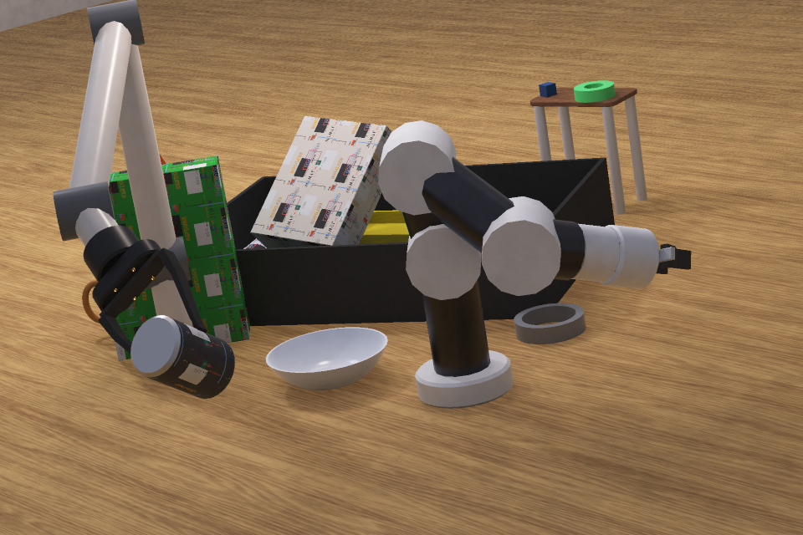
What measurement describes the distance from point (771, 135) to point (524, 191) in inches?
23.63

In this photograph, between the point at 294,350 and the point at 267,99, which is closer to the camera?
the point at 294,350

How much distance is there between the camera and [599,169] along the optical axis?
3.195 metres

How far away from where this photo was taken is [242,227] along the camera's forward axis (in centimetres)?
336.0

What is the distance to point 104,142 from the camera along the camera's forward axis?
262.7 centimetres

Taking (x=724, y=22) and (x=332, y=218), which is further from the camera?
(x=724, y=22)

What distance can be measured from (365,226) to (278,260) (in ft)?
0.499

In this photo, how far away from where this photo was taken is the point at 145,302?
3.005m

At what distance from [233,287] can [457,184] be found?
1.896 feet

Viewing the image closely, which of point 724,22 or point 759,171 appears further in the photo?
point 724,22

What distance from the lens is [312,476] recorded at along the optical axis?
98.48 inches

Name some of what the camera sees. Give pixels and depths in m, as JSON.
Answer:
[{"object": "bowl", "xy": [328, 357], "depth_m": 2.864}, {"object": "can", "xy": [182, 357], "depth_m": 2.343}]

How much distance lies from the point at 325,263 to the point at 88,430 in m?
0.453

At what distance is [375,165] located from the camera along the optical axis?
122.02 inches

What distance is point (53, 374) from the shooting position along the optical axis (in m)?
3.019

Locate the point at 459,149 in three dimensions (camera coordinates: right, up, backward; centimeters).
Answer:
(11.1, 22.6, -391.1)

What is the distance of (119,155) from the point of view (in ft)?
14.110

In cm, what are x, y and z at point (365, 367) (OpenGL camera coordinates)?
(-4.8, -13.4, -274.9)
